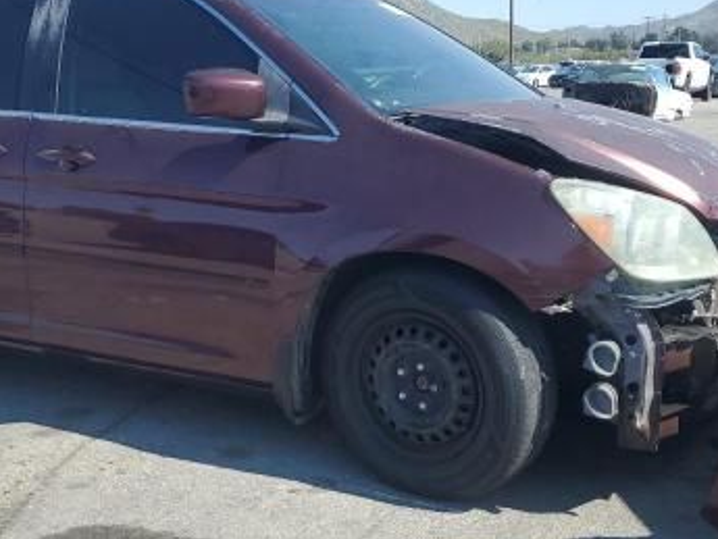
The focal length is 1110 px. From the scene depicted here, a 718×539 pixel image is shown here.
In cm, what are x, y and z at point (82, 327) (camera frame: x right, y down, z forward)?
(-114, 24, 449)

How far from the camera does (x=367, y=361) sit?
3.92 metres

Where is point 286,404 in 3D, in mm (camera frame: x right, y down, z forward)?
(-270, 501, 4079)

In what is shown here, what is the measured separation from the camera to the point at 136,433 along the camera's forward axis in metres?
4.59

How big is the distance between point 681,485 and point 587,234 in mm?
1141

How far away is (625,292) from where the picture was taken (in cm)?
352

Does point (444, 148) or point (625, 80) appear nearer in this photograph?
point (444, 148)

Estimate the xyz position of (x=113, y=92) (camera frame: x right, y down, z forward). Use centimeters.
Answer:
(-98, -71, 440)

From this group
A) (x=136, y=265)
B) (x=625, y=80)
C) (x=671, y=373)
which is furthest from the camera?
(x=625, y=80)

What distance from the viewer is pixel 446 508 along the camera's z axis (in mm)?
3851

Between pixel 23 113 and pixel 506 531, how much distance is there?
2.59 metres

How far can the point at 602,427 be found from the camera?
14.8ft

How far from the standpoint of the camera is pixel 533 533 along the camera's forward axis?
12.1ft

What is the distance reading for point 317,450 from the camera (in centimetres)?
440

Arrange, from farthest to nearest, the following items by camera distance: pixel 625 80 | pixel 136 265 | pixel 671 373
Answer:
pixel 625 80
pixel 136 265
pixel 671 373

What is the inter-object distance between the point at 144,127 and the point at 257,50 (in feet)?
1.80

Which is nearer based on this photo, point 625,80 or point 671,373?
point 671,373

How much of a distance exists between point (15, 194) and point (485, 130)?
2013mm

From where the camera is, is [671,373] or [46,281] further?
[46,281]

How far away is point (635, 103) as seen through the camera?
73.2 ft

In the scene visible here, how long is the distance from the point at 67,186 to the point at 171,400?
1.16m

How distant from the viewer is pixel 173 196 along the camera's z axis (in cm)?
415

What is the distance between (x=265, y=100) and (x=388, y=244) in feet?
2.25
